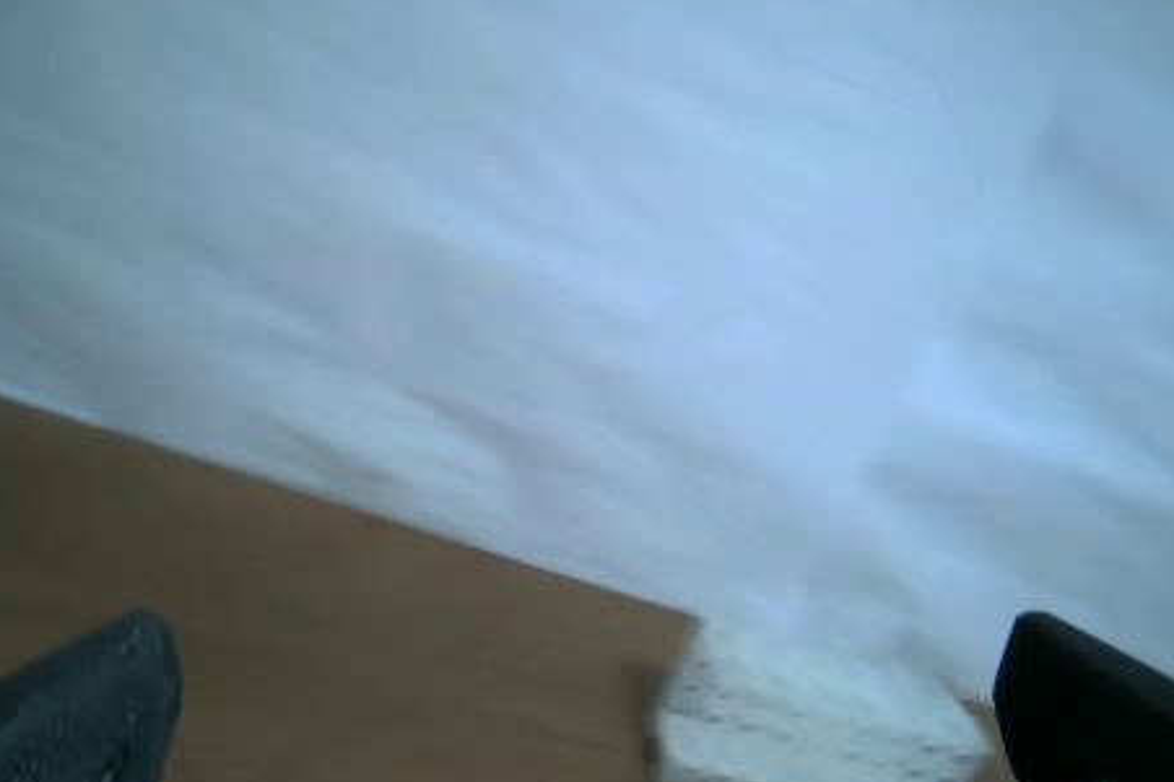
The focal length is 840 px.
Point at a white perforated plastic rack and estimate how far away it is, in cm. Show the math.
Position in the image: (811, 733)
Endpoints: (661, 703), (979, 765)
Size in the image = √((979 - 661)² + (765 - 703)²) = 324 px
Actual size ≈ 19.3 cm
Distance from the camera = focal length · actual size / size in the image = 840 · 19.3 / 324 = 50.0 cm
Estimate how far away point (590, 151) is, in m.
0.574
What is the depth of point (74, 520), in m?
0.532
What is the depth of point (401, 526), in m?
0.660
